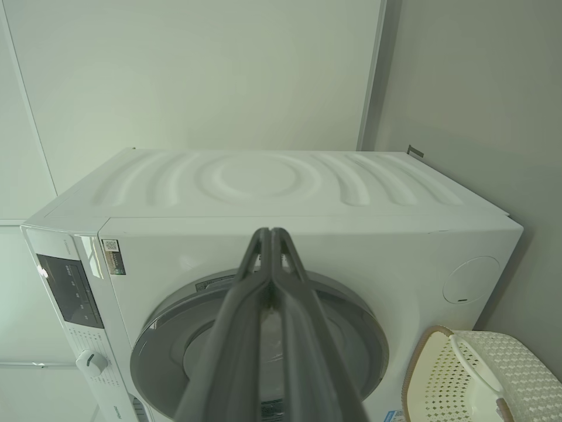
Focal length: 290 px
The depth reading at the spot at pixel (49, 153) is 37.2 inches.
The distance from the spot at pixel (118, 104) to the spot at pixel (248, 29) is 19.3 inches.
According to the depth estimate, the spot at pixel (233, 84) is 38.2 inches from the camera.
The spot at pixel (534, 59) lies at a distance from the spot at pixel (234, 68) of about 30.1 inches.
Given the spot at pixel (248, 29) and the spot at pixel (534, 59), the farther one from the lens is the spot at pixel (248, 29).
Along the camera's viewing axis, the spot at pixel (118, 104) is 37.2 inches out.
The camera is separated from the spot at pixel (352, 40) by 39.0 inches.
